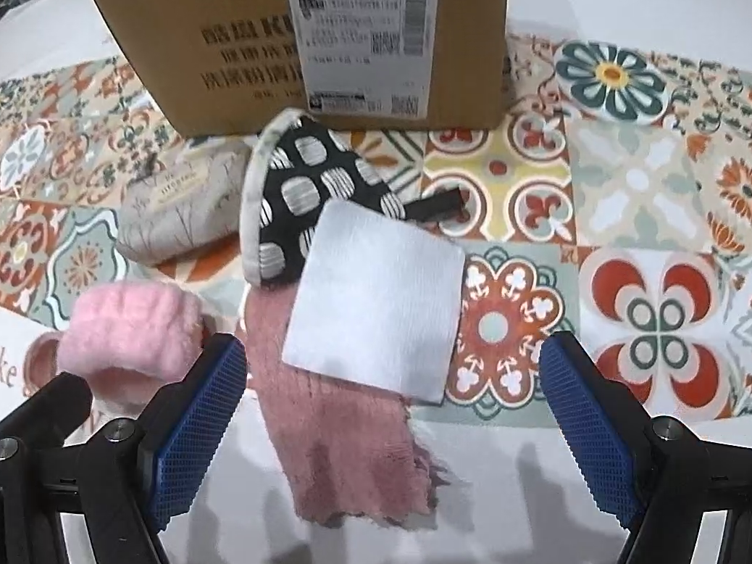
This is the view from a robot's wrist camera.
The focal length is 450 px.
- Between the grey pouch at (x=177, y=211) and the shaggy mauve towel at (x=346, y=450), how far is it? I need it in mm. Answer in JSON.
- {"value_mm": 160}
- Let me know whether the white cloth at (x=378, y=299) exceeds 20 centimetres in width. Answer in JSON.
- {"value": false}
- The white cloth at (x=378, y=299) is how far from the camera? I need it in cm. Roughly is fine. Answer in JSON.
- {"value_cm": 20}
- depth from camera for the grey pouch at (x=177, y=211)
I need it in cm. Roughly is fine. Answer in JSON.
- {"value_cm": 24}
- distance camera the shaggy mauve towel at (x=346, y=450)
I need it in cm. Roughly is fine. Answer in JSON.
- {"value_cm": 17}
